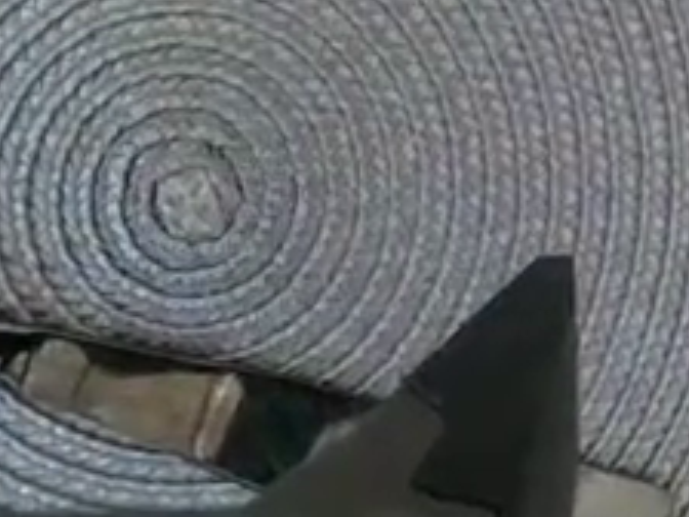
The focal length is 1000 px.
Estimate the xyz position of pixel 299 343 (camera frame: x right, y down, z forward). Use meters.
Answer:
(-0.007, 0.014, 0.179)

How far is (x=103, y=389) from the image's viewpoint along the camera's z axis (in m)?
0.18

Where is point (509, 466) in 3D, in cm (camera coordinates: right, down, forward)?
(1.1, 1.3, 6.4)

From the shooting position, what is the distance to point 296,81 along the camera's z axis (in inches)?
6.84

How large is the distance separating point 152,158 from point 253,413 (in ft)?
0.15

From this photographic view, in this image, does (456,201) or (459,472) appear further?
(456,201)

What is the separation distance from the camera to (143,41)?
17.3 centimetres

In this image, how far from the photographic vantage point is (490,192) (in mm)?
176

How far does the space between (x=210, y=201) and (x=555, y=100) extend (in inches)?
2.44

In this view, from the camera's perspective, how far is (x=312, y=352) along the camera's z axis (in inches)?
7.06

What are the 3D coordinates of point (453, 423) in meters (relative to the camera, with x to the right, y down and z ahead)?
(0.008, 0.011, 0.069)

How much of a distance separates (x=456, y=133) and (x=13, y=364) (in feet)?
0.27

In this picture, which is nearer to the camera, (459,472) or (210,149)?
(459,472)

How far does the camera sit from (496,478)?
6.2cm

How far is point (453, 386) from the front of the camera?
0.07 meters

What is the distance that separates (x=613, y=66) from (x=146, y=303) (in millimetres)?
90

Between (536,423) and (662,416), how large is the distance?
0.12 metres

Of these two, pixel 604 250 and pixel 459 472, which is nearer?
pixel 459 472

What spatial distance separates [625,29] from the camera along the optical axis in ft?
0.56

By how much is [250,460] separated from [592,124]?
3.26 inches

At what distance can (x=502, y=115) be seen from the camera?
17.4 cm
